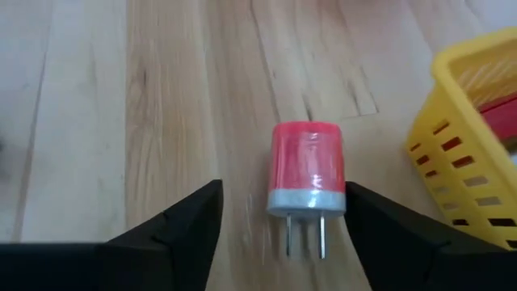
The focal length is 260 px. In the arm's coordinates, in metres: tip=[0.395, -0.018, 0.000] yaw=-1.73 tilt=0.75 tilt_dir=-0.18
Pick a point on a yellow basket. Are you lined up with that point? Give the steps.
Yellow basket: pixel (477, 137)
Spot straight below the gripper: (284, 191)
Offset right in the image: about 0.055 m
Offset up in the image: about 0.009 m
Image right, in the arm's axes = (cos(yaw), sin(yaw)) = (cos(-1.73), sin(-1.73)) = (-0.159, -0.987)
Image up, in the arm's axes = (-sin(yaw), cos(yaw)) = (0.987, -0.159)
Move = offset right * image right + offset up * image up = 0.055 * (-0.159, -0.987) + 0.009 * (0.987, -0.159) = (0.000, -0.056) m
Goal = tip + move = (0.395, -0.018) + (0.000, -0.056) = (0.395, -0.074) m
Distance to move = sqrt(0.000^2 + (-0.056)^2) = 0.056 m
Lined up (within 0.02 m)? 0.056 >= 0.02, so no
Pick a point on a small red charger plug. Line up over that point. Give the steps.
Small red charger plug: pixel (307, 174)
Spot straight below the gripper: (284, 191)
Offset right in the image: about 0.008 m
Offset up in the image: about 0.003 m
Image right, in the arm's axes = (cos(yaw), sin(yaw)) = (cos(-1.73), sin(-1.73)) = (-0.159, -0.987)
Image up, in the arm's axes = (-sin(yaw), cos(yaw)) = (0.987, -0.159)
Move = offset right * image right + offset up * image up = 0.008 * (-0.159, -0.987) + 0.003 * (0.987, -0.159) = (0.002, -0.008) m
Goal = tip + move = (0.395, -0.018) + (0.002, -0.008) = (0.397, -0.026) m
Distance to move = sqrt(0.002^2 + (-0.008)^2) = 0.008 m
Lined up already (within 0.02 m)? 0.008 < 0.02, so yes
